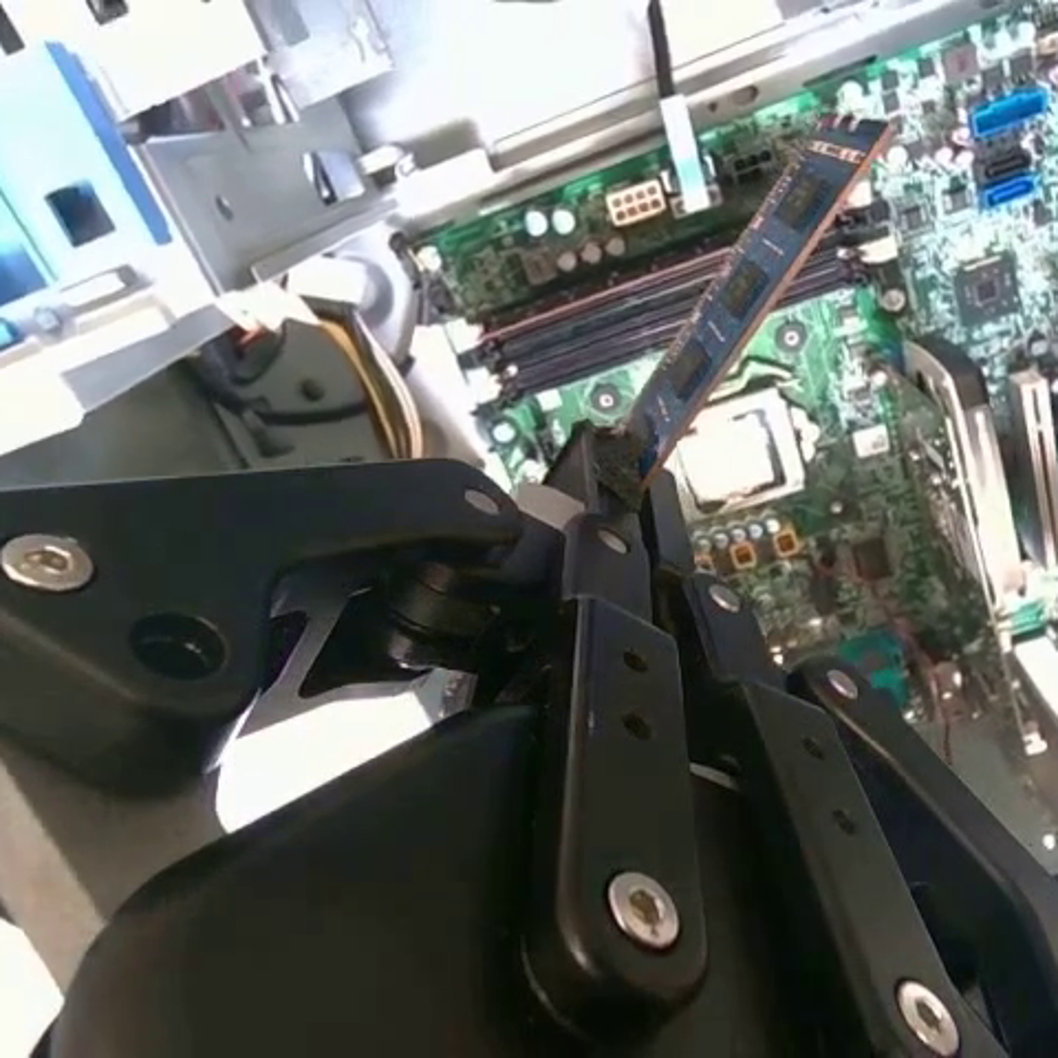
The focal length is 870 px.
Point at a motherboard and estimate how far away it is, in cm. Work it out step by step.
Location: (904, 519)
Endpoints: (752, 115), (976, 698)
Span in the image = sqrt((976 - 752)^2 + (698 - 115)^2) = 625 px
True span ≈ 25.2 cm
Distance from the camera = focal length * true span / span in the image = 870 * 25.2 / 625 = 35.1 cm
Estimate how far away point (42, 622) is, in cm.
6.4
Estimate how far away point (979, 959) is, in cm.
8.7
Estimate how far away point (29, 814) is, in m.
0.062
